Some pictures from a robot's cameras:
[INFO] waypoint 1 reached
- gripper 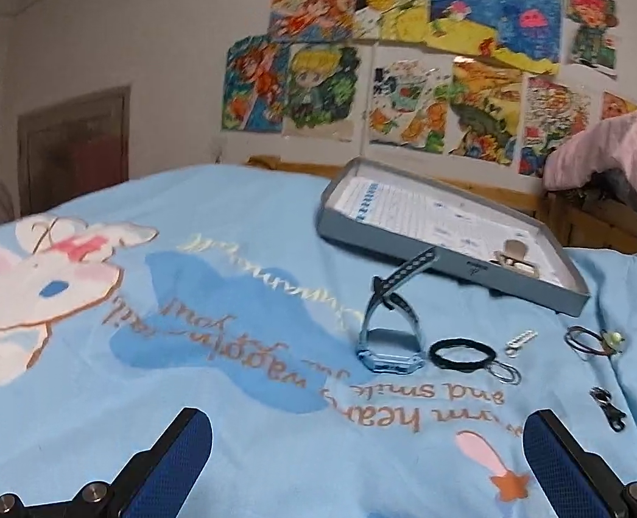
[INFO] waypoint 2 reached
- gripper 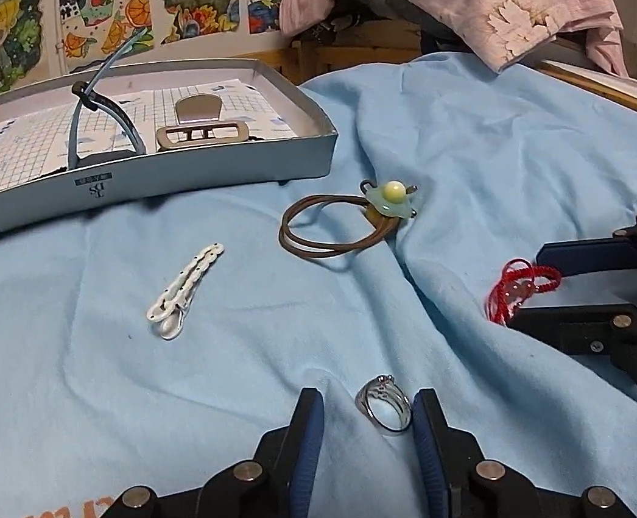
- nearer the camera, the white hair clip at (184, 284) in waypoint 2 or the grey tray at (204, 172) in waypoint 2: white hair clip
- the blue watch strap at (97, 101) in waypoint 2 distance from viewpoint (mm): 177
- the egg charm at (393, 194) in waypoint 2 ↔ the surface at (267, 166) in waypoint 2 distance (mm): 97
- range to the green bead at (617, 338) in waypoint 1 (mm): 286
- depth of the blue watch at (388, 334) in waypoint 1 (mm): 311
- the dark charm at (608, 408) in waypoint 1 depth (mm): 211
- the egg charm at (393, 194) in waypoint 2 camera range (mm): 179
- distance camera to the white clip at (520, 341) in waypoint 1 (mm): 321
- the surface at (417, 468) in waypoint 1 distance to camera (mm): 176
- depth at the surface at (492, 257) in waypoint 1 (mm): 467
